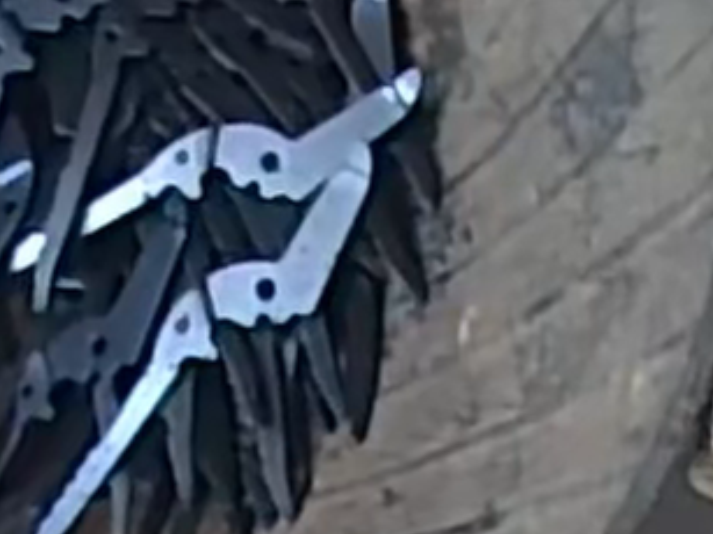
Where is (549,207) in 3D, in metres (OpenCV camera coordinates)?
(0.050, -0.015, 0.469)

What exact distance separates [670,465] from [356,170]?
162 millimetres

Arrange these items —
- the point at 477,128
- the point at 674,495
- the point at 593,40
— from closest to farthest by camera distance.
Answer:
1. the point at 674,495
2. the point at 593,40
3. the point at 477,128

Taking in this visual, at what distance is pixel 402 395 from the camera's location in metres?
0.50

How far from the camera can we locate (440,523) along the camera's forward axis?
0.45 meters

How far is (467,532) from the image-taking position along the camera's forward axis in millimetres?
430

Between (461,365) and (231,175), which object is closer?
(461,365)

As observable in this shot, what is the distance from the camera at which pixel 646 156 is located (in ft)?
1.43

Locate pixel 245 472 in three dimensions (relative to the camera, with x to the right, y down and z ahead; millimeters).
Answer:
(-31, 58, 522)

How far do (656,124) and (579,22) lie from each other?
0.04 metres

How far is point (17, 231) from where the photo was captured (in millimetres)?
542

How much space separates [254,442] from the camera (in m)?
0.52

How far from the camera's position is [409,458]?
0.48 m

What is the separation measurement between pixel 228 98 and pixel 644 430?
19.6cm

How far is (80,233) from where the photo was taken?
0.54m

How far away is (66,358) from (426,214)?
4.40 inches

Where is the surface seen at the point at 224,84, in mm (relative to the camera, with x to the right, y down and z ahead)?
(-39, -54, 538)

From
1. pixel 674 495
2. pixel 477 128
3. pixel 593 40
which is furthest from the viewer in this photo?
pixel 477 128

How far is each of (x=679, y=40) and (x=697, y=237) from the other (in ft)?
0.18

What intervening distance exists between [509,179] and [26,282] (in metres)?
0.15

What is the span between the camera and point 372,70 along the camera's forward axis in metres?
0.54

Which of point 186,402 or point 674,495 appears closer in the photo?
point 674,495

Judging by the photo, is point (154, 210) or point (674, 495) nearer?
point (674, 495)
